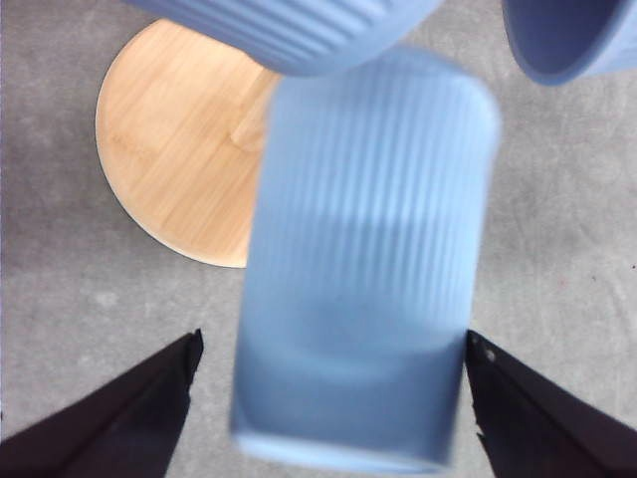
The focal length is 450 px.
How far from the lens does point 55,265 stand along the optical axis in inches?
9.06

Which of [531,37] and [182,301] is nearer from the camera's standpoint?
[531,37]

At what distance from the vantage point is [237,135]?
24.8 cm

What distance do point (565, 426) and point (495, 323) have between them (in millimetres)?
272

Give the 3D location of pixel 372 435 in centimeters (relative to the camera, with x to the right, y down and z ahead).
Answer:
(1.0, 5.0, 11.4)

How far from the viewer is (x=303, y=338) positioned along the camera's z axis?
117mm

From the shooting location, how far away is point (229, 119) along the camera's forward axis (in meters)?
0.259

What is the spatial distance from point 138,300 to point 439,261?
0.607 feet

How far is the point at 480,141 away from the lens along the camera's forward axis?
121 millimetres

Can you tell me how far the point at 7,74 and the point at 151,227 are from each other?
104 millimetres

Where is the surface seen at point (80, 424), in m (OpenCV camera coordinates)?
(-0.045, 0.033, 0.081)

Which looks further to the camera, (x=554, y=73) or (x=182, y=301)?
(x=182, y=301)

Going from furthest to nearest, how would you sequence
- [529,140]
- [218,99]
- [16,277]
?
[529,140] → [218,99] → [16,277]

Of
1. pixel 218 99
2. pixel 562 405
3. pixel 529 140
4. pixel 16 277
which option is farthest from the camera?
pixel 529 140

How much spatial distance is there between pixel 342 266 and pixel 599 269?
357 mm

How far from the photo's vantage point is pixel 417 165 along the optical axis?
0.113 m

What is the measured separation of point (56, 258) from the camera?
0.756ft

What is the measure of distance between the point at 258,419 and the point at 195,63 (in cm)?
20.9

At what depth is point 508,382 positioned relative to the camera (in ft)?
0.328

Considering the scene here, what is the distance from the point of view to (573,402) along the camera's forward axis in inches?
3.55

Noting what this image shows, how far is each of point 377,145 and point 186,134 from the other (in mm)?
169

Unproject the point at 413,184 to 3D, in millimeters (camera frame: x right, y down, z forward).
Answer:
(20, -13, 112)

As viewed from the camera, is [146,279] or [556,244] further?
[556,244]
